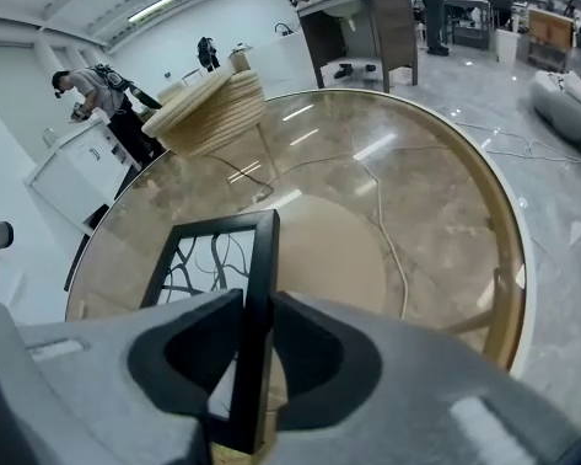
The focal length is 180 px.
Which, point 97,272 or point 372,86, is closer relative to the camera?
point 97,272

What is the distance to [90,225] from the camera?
1.17m

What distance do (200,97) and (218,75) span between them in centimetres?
4.9

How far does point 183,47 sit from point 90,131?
4.81 m

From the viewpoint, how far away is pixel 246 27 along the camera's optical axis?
3330mm

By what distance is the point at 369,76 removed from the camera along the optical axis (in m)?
1.45

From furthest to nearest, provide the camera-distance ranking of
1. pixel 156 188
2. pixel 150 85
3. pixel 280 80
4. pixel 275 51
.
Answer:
pixel 150 85
pixel 280 80
pixel 275 51
pixel 156 188

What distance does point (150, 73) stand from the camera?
3.06 m

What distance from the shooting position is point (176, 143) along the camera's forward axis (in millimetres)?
234

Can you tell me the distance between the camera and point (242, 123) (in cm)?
26.4

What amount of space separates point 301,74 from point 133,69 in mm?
4982

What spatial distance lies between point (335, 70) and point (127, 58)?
567.5cm

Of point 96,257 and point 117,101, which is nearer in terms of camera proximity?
point 96,257

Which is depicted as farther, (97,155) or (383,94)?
(97,155)

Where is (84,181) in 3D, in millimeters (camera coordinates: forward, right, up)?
(850, -1555, 321)

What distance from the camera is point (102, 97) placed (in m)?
0.91

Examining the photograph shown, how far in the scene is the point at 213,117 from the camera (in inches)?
9.14

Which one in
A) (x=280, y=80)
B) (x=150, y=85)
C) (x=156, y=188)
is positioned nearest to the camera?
(x=156, y=188)

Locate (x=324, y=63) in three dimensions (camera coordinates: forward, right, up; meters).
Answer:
(1.363, 0.410, 1.587)

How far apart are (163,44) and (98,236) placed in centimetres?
633.0

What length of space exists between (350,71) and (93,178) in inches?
109.22

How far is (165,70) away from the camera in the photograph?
10.641ft

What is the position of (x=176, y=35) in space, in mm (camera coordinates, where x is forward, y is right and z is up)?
(2667, -2899, 5311)
